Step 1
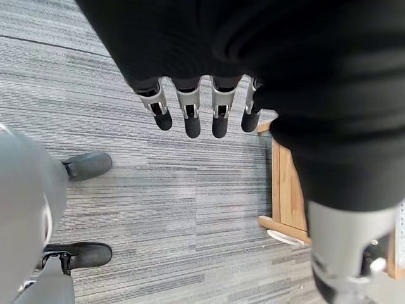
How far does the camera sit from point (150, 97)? 12.5 cm
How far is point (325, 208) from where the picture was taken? 7.0 cm
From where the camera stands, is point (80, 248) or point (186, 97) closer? point (186, 97)
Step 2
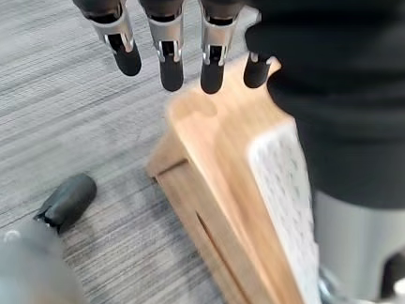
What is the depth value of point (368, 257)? 7.5 cm
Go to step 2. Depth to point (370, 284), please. 7.7 cm
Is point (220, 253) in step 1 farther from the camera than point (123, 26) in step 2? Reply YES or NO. YES
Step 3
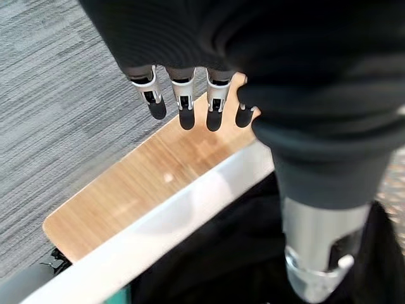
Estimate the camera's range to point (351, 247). 7.6 cm
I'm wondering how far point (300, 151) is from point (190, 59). 5.1 cm
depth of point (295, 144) 6.0 cm
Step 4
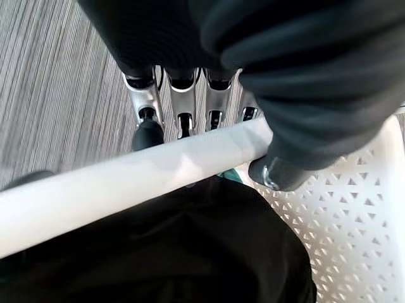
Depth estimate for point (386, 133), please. 12.0 cm
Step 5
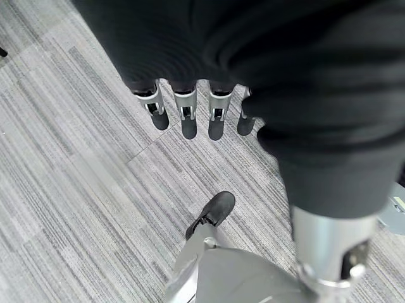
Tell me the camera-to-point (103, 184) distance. 57.9 cm
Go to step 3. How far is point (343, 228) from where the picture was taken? 7.1 cm
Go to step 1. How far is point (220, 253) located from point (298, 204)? 33.1 cm
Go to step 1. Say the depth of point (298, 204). 58.9 cm
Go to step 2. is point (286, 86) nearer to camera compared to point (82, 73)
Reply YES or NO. YES
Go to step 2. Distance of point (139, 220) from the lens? 61.2 cm
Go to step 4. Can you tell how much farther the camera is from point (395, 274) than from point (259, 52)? 9.7 cm
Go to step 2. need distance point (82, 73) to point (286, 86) 65.4 cm
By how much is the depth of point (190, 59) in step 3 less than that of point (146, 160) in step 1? 51.8 cm
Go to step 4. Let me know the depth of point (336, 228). 17.1 cm
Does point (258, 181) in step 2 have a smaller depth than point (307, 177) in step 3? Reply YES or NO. NO
